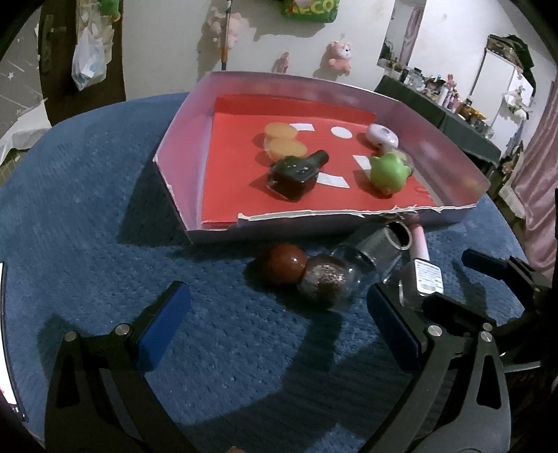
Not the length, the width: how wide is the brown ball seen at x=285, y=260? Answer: 0.9 inches wide.
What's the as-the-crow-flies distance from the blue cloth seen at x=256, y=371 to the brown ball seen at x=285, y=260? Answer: Just about 2.6 inches.
